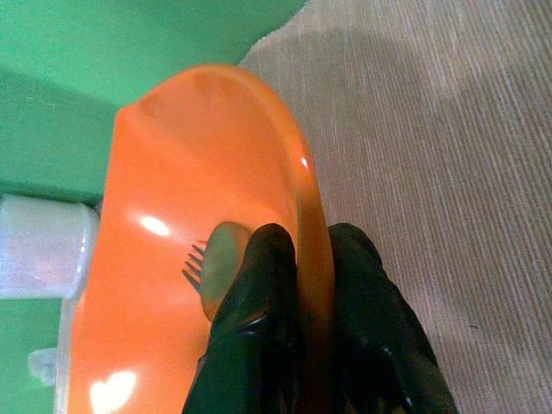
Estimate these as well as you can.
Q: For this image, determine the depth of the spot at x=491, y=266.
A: 10.8 cm
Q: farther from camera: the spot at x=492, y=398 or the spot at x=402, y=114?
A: The spot at x=402, y=114
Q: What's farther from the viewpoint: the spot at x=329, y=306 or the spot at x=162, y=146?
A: The spot at x=162, y=146
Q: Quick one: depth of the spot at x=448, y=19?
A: 13.4 cm
